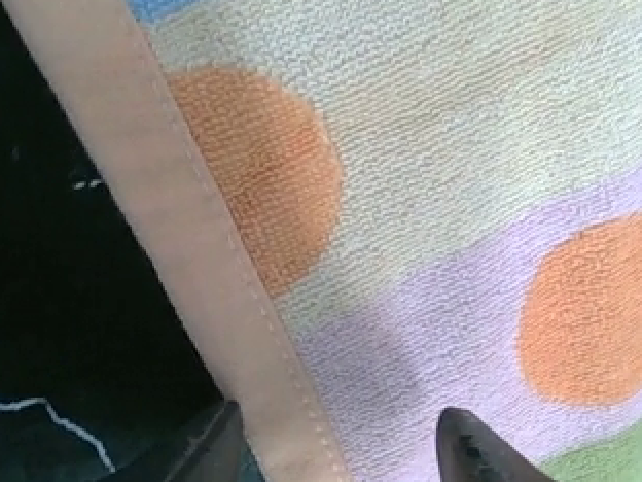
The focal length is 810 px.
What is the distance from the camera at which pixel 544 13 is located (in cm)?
14.4

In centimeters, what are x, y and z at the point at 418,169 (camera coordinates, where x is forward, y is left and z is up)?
(14.4, -1.7, 1.2)

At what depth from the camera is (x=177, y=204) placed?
0.131 m

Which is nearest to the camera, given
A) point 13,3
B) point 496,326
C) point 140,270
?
point 13,3

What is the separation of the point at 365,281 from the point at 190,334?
3.3 cm

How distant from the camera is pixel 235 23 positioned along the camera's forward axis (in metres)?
0.125

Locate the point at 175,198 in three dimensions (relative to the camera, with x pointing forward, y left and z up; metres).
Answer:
(0.130, 0.023, 0.006)

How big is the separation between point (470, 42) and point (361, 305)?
1.97 inches

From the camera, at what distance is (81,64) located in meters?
0.120

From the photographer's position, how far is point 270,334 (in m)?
0.144

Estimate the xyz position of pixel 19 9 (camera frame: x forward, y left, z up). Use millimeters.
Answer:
(115, 42, 32)

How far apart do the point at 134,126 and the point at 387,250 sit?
0.050 meters

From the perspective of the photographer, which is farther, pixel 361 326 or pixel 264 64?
pixel 361 326

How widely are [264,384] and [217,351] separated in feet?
0.038

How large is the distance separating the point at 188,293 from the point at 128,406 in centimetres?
2.5

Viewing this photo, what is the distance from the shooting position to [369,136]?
0.456 ft

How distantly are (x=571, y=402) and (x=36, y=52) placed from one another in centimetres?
12.9

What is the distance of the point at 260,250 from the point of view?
138 mm

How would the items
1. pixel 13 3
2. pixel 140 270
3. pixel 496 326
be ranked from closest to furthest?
pixel 13 3 → pixel 140 270 → pixel 496 326

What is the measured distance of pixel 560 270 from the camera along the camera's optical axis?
0.535 ft

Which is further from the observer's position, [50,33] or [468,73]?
[468,73]

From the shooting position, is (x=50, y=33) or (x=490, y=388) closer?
(x=50, y=33)

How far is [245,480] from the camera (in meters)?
0.156
